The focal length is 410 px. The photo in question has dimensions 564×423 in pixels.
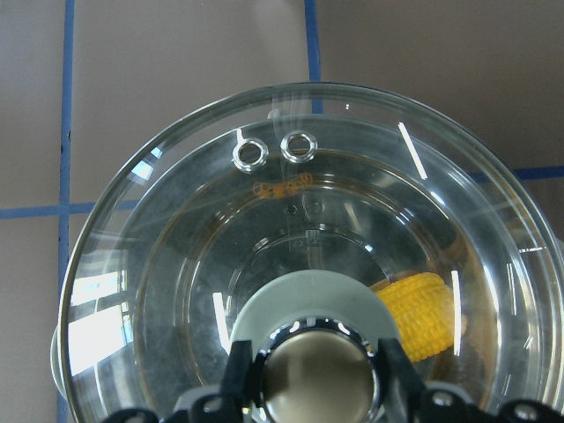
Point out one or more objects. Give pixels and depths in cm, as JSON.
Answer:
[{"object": "knob", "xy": [313, 383], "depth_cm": 14.6}]

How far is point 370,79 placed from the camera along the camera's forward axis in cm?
37.1

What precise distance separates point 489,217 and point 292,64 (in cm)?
23.9

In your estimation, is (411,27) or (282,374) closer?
(282,374)

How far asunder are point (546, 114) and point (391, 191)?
217 millimetres

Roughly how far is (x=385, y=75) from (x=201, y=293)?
0.257 meters

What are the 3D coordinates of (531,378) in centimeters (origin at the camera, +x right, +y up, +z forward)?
(12.1, -8.4, 20.1)

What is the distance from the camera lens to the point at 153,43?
397 millimetres

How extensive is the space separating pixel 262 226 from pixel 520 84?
0.277 m

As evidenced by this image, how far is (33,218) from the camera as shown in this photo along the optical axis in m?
0.386

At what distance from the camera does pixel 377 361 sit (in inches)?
5.63

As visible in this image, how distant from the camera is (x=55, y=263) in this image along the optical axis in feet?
1.238

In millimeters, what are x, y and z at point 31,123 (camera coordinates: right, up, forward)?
(-252, 84, 398)

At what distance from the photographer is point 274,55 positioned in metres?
0.383

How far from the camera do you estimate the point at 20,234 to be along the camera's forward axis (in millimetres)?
385

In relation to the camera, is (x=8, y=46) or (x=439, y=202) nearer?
(x=439, y=202)

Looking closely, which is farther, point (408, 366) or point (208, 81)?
point (208, 81)

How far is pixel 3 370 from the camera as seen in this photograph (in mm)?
368
